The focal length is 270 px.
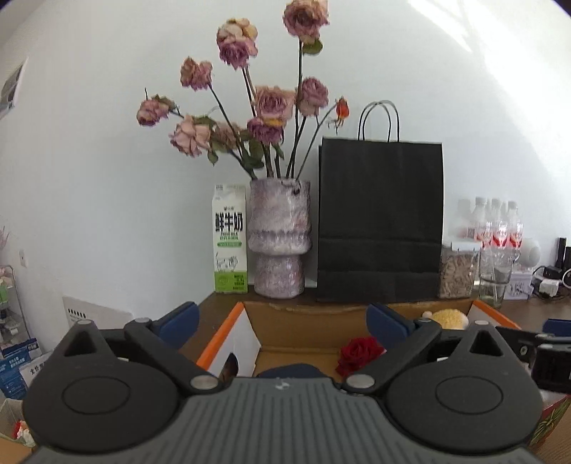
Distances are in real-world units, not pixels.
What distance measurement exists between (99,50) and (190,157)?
0.689 meters

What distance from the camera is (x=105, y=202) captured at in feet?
2.350

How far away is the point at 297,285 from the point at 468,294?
0.401 meters

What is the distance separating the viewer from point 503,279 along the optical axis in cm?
44.6

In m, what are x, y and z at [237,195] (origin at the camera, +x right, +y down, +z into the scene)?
(-0.099, -0.094, 0.565)

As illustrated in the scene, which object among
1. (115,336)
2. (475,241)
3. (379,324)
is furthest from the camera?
(475,241)

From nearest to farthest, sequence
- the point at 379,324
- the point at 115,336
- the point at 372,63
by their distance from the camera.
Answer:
the point at 115,336 → the point at 379,324 → the point at 372,63

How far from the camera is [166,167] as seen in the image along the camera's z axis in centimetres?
66.9

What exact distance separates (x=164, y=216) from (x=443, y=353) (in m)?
0.730

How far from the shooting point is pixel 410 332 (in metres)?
0.094

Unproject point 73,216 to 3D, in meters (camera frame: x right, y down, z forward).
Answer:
(-0.766, -0.080, 0.749)

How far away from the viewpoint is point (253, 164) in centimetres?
51.5

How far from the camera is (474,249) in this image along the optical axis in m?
0.469

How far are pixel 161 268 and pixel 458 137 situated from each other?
0.890 metres

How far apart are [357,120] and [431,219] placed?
28.8cm

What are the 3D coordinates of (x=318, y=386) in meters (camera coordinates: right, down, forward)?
(0.009, 0.036, 0.058)

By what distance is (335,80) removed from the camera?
22.42 inches

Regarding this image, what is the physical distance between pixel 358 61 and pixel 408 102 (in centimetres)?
16.6

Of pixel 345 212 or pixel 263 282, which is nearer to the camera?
pixel 345 212

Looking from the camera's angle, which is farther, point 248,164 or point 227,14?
point 227,14

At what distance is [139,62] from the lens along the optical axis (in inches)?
24.88

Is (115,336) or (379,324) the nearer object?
(115,336)

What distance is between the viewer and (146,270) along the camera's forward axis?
0.723 m
